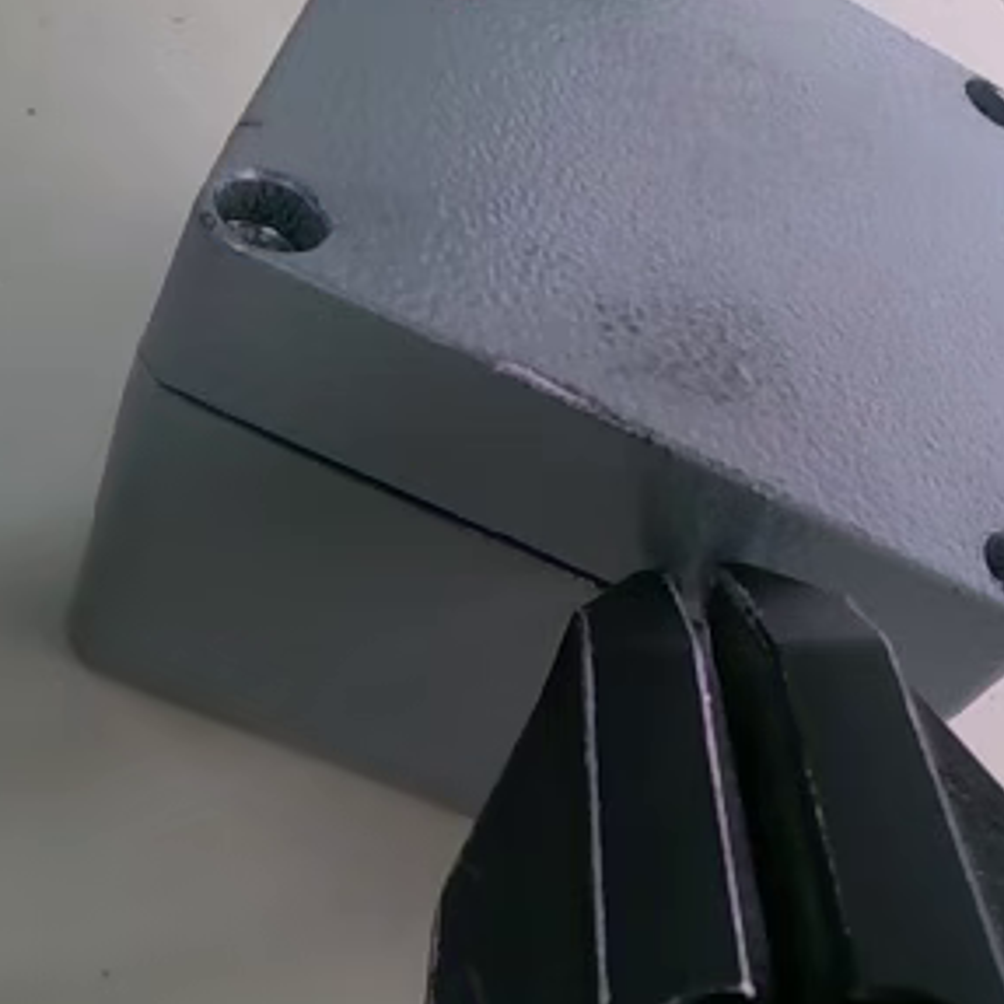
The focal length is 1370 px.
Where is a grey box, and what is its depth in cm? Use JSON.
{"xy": [606, 257], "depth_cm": 10.2}
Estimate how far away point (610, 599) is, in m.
0.095
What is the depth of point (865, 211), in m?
0.123
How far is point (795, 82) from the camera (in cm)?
13.1
